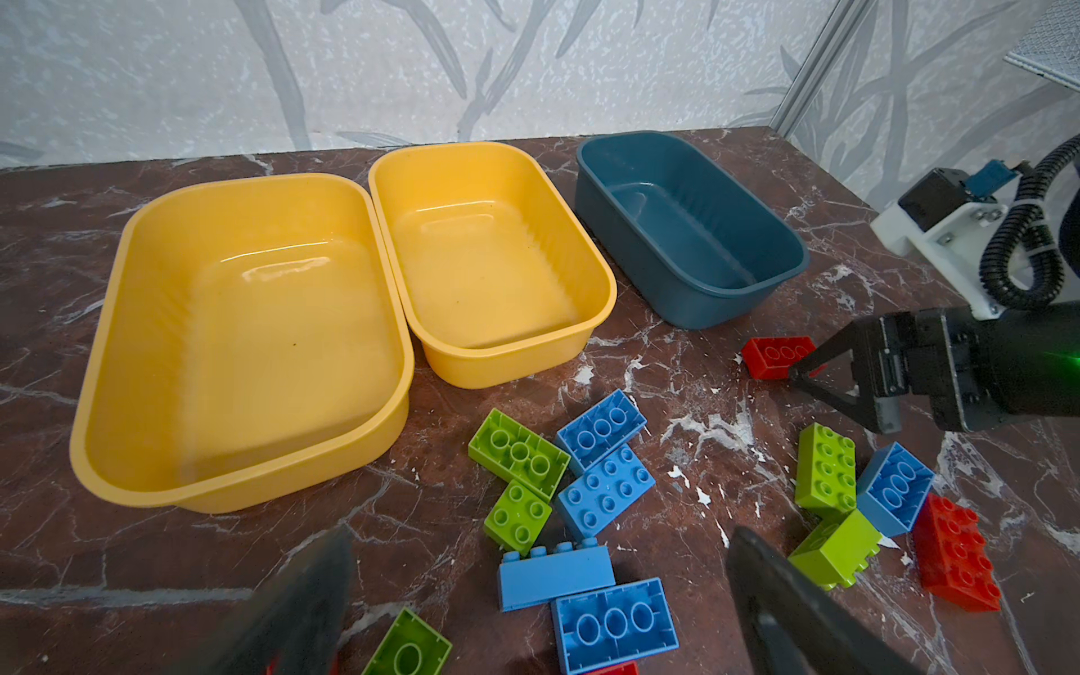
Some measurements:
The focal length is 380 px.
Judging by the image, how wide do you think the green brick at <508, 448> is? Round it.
0.04m wide.

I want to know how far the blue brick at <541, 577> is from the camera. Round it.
0.21m or so.

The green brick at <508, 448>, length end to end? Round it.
I'd put the green brick at <508, 448> at 0.07m.

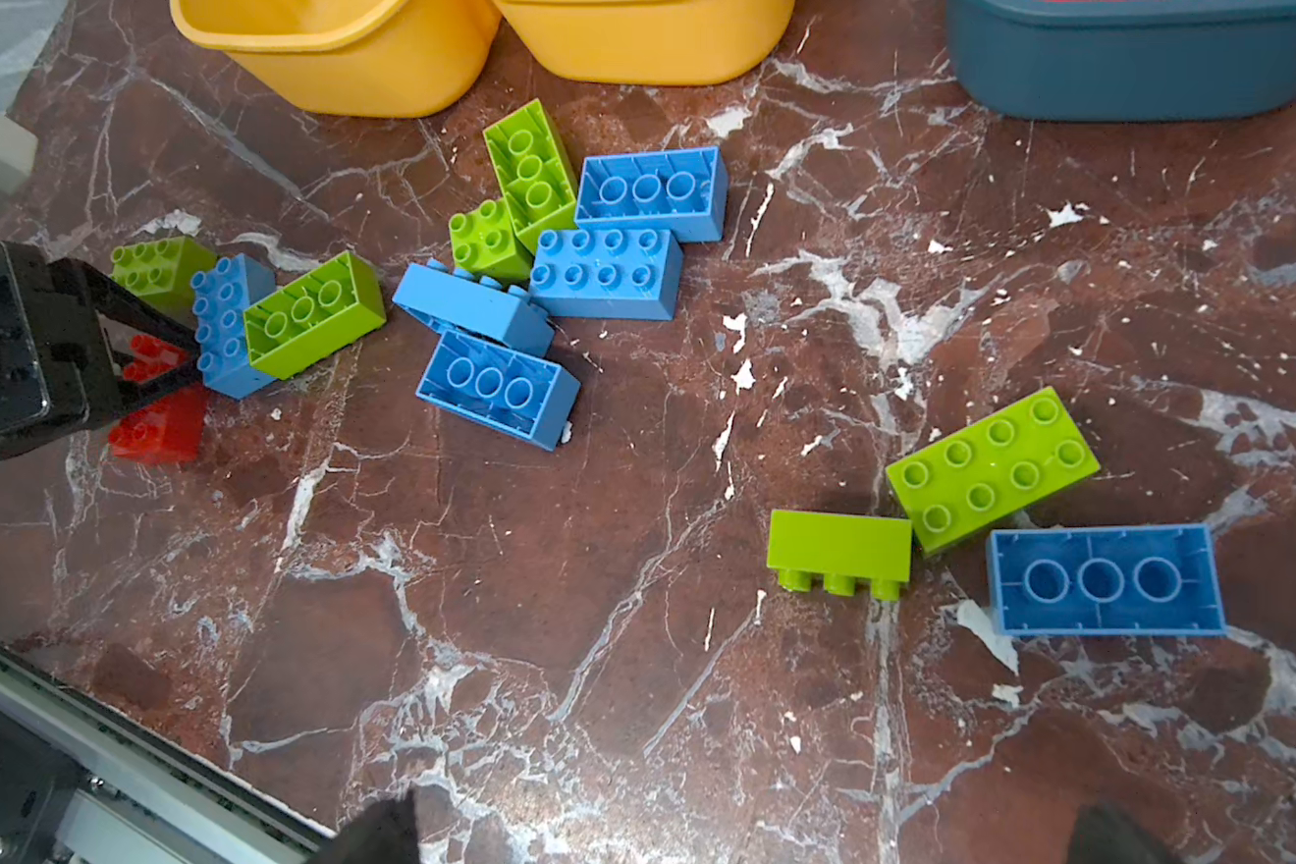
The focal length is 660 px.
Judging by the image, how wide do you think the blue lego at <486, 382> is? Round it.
0.03m wide.

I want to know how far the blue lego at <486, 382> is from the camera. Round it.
0.29m or so.

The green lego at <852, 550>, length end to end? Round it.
I'd put the green lego at <852, 550> at 0.05m.

